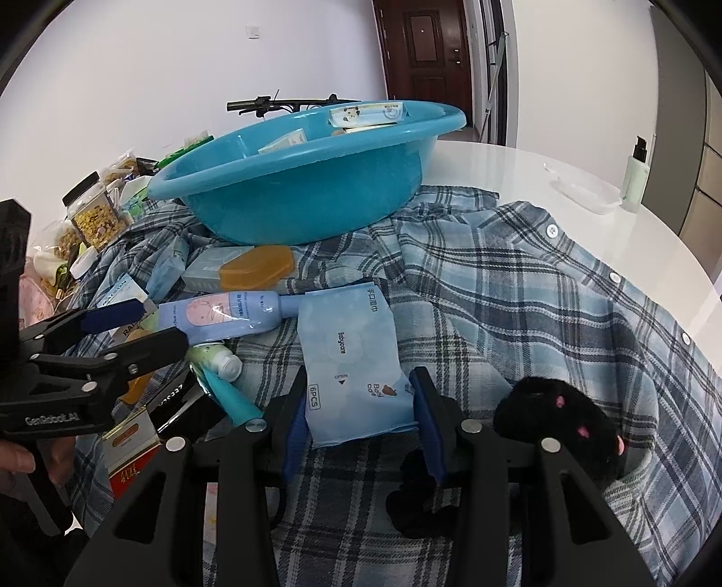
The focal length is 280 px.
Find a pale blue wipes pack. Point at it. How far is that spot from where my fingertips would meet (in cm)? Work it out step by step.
Where the fingertips would meet: pixel (362, 378), depth: about 12.9 cm
Pale blue wipes pack: pixel (359, 390), depth: about 10.2 cm
Ahead = object depth - fingertip depth = 10.2 - 12.9 = -2.7 cm
Right of the fingertips: about -0.1 cm
Down from the fingertips: about -0.3 cm
Distance = sqrt(ahead^2 + right^2 + down^2) = sqrt((-2.7)^2 + (-0.1)^2 + (-0.3)^2) = 2.7 cm
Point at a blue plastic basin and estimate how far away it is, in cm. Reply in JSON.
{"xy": [327, 186], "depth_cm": 18.1}
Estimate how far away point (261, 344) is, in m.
0.175
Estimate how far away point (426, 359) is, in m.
0.143
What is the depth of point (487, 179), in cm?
31.1
